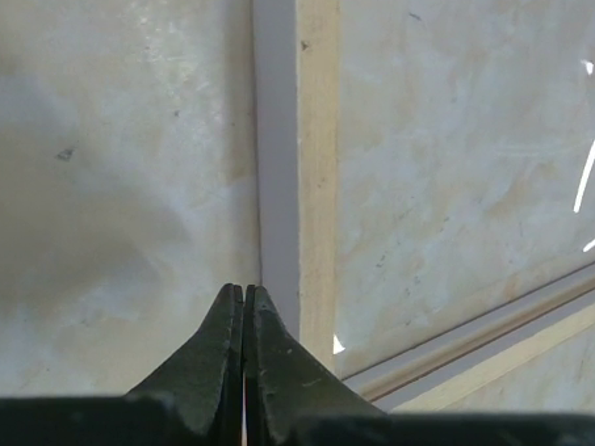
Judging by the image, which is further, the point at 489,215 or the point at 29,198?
the point at 489,215

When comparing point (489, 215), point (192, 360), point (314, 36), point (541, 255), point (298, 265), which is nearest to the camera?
point (192, 360)

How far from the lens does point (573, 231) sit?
314mm

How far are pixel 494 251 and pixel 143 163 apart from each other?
18.1 centimetres

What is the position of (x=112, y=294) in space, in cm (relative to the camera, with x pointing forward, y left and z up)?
(15.9, 5.3, -2.1)

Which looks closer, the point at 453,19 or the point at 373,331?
the point at 453,19

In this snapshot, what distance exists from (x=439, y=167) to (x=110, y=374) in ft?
0.481

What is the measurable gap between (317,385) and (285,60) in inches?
3.93

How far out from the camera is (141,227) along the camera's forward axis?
0.159 meters

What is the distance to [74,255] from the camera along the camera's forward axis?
0.489ft

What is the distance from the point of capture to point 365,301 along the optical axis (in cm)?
22.7

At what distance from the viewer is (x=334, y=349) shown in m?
0.204

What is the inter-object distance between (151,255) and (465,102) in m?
0.140

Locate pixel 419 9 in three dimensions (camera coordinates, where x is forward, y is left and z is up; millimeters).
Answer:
(202, -42, 75)

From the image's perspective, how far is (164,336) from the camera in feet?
0.572

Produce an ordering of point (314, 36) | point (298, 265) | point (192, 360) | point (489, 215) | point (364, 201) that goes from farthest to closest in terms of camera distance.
point (489, 215), point (364, 201), point (298, 265), point (314, 36), point (192, 360)

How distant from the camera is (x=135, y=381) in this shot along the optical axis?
0.171 m

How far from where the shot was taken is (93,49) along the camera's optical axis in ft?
0.453

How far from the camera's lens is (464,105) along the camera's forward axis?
23.1 centimetres

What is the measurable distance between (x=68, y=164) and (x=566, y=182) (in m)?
0.246

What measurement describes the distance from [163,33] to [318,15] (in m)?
0.042

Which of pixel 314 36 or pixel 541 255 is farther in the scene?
pixel 541 255

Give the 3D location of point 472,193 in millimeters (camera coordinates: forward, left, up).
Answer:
(250, -74, 13)
